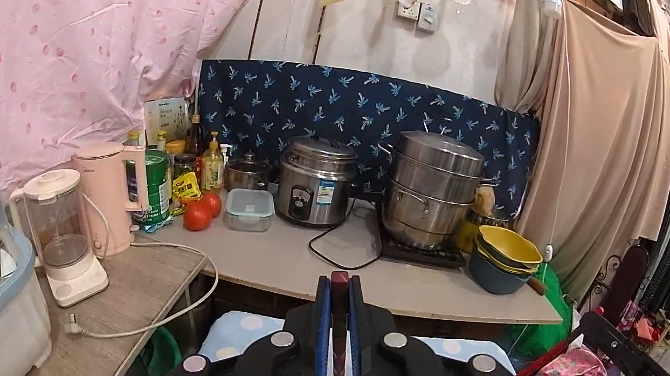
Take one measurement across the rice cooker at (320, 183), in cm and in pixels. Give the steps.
Physical size ≈ 22.6 cm
Edge pixels: (279, 176), (350, 189)
Size in the image = √((350 − 279)² + (189 − 176)²) = 72 px
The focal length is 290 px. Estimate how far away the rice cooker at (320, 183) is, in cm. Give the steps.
Depth = focal length × physical size ÷ size in the image = 290 × 22.6 ÷ 72 = 91.0 cm
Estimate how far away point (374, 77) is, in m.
0.983
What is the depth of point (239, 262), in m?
0.681
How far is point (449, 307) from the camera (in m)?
0.671
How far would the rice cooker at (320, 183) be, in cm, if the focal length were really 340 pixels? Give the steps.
Depth = focal length × physical size ÷ size in the image = 340 × 22.6 ÷ 72 = 106.7 cm
